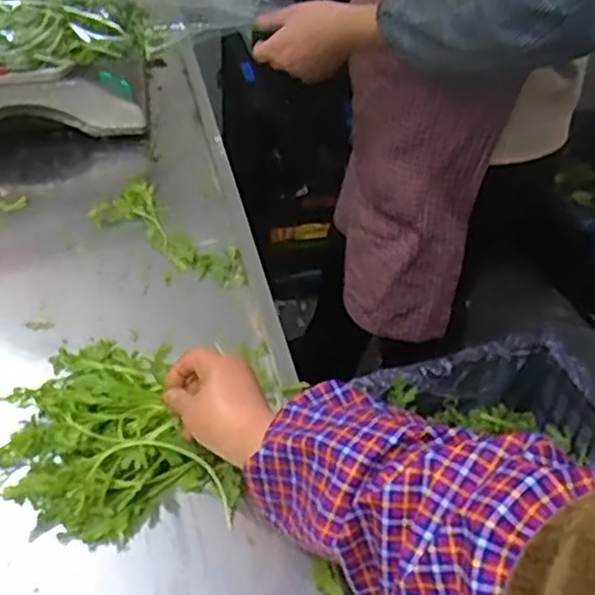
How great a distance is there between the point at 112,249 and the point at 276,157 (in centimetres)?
94.6

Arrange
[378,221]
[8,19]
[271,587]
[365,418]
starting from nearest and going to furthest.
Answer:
[365,418], [271,587], [8,19], [378,221]

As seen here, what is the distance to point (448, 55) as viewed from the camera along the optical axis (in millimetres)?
722

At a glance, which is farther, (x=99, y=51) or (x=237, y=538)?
(x=99, y=51)

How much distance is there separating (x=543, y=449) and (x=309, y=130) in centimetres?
135.0

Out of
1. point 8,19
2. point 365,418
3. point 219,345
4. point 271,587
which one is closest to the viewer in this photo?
point 365,418

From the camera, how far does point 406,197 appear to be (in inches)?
38.19

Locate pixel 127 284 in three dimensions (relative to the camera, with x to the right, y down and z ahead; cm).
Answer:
(-18.4, -1.4, 80.6)

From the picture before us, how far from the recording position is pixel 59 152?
1.015 m

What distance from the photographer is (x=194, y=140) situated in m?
1.030

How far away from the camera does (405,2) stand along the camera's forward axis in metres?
0.738

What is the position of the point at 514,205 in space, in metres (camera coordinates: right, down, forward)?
(0.584, -0.247, 2.016)

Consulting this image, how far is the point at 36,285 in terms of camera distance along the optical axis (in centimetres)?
80.5

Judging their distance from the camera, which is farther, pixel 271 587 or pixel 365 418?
pixel 271 587

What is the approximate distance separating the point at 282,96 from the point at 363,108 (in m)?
0.688

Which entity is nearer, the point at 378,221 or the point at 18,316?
the point at 18,316

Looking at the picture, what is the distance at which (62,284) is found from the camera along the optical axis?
0.807 m

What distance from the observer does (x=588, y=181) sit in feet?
8.733

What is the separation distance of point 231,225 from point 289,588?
44.9cm

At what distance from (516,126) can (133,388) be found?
595mm

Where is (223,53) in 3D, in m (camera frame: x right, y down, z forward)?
(-0.183, -0.607, 1.863)

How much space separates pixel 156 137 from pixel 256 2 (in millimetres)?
238

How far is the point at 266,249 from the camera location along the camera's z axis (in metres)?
1.926
